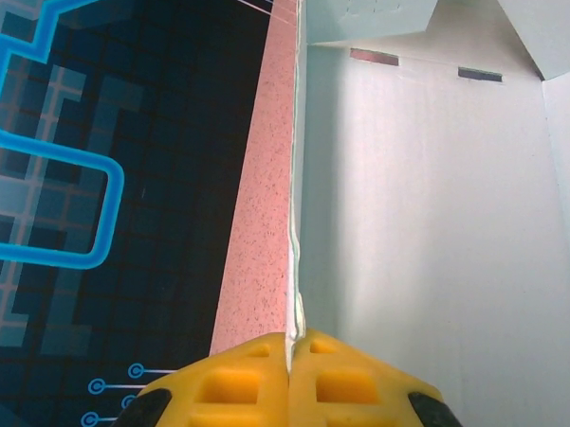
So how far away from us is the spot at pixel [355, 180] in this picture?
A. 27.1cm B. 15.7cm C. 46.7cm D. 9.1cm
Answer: B.
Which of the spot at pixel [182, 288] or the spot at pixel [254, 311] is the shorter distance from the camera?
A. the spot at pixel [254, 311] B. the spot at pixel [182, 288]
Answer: A.
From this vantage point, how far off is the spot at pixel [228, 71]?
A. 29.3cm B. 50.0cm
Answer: B.
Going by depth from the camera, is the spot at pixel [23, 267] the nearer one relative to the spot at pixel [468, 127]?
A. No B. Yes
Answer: A.
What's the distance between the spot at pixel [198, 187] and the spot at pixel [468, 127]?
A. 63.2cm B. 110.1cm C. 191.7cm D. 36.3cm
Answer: D.
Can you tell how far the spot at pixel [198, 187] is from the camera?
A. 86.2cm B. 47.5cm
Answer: B.
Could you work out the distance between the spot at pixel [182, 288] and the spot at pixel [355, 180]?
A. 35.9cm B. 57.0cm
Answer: A.
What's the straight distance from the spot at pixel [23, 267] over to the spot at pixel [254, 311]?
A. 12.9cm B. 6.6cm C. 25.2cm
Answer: C.
